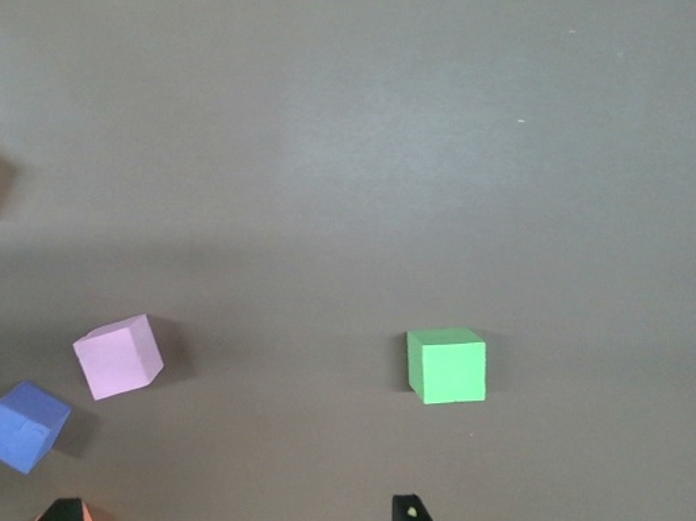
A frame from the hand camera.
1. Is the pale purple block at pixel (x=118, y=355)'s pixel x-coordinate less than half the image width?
yes
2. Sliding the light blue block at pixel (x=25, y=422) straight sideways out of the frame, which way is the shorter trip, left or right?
left
